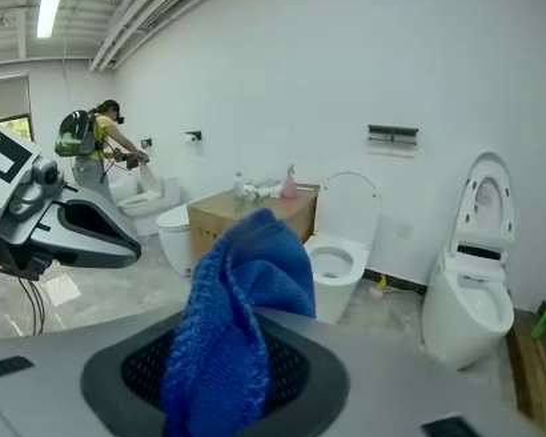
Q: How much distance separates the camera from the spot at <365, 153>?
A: 1.32 meters.
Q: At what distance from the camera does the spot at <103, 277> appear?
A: 1.30 meters.
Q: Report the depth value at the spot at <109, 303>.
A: 1.09 meters.
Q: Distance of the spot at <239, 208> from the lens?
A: 1.12 meters.
